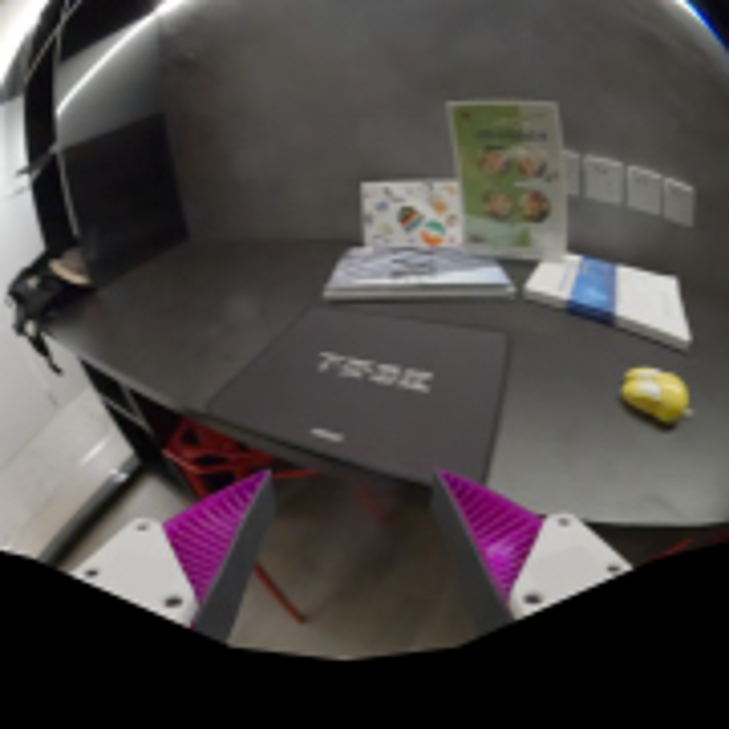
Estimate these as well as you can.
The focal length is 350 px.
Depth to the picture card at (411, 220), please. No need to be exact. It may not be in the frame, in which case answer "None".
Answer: roughly 705 millimetres
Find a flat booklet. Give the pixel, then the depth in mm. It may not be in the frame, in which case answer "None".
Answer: (419, 277), 579 millimetres
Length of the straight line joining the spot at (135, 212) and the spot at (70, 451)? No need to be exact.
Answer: roughly 1146 millimetres
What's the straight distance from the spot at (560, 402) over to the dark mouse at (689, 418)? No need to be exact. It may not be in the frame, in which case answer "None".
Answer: None
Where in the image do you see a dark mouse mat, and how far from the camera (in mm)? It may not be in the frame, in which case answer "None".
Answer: (370, 390), 372 millimetres
